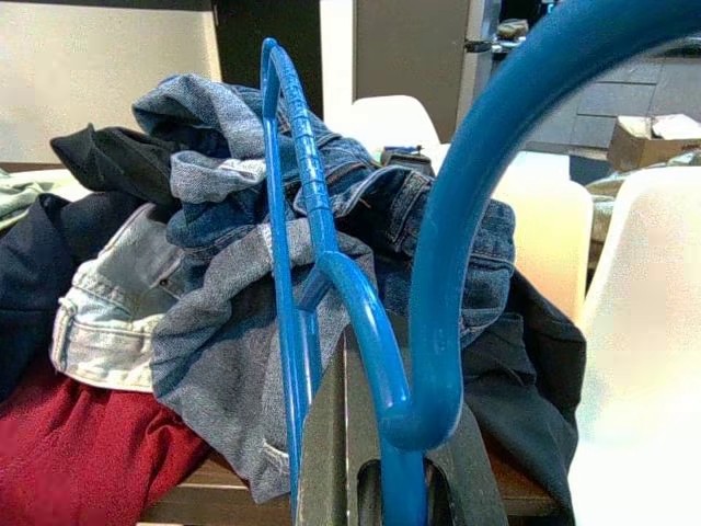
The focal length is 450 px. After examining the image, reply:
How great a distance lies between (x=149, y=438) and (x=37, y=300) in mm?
132

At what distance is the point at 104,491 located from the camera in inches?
9.97

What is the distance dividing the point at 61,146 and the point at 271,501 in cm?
30.9

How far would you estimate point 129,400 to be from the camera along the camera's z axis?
0.930 feet

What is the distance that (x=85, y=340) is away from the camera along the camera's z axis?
11.29 inches

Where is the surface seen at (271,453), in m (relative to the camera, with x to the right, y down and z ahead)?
(-0.044, 0.108, 0.245)

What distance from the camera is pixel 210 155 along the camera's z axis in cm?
33.5

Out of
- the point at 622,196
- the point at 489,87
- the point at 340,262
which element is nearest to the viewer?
the point at 489,87

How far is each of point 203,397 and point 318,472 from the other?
0.21 m

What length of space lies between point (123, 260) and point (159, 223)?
37 millimetres

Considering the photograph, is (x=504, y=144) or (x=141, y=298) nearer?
(x=504, y=144)

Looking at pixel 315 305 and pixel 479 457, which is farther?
pixel 315 305

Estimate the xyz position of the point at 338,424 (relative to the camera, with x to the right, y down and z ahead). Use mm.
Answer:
(-2, 28, 73)

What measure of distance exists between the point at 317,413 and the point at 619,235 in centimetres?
63.7

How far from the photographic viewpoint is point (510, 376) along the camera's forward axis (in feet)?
0.97

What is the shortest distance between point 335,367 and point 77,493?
0.25 meters

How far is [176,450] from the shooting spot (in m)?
0.27

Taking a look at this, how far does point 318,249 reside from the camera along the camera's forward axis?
11.4 cm

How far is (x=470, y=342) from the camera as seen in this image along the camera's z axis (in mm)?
293

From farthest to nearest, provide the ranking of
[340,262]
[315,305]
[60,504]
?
1. [60,504]
2. [315,305]
3. [340,262]

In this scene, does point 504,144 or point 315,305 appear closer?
point 504,144

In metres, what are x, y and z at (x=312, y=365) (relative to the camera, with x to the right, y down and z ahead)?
(-0.011, 0.031, 0.128)

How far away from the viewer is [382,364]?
6.9cm
